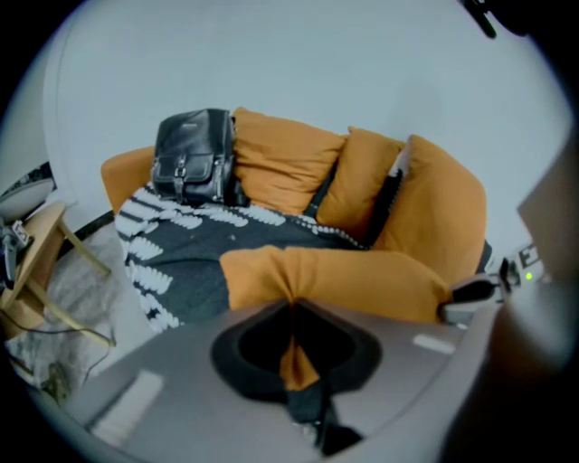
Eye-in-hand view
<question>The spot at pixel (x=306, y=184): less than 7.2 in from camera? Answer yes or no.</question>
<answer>no</answer>
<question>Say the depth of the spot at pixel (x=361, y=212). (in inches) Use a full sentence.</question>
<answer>Looking through the camera, the spot at pixel (x=361, y=212) is about 15 in away.</answer>
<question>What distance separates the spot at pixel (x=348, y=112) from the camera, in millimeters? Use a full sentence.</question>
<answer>The estimated depth of the spot at pixel (x=348, y=112) from the camera is 396 mm.</answer>
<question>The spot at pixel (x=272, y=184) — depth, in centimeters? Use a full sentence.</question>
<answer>Along the camera's viewing axis, the spot at pixel (x=272, y=184) is 42 cm out.</answer>
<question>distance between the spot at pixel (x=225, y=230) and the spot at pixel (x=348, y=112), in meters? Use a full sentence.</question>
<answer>The actual distance between the spot at pixel (x=225, y=230) and the spot at pixel (x=348, y=112) is close to 0.60 m.</answer>
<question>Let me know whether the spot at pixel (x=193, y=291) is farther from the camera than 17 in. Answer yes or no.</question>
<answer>no</answer>
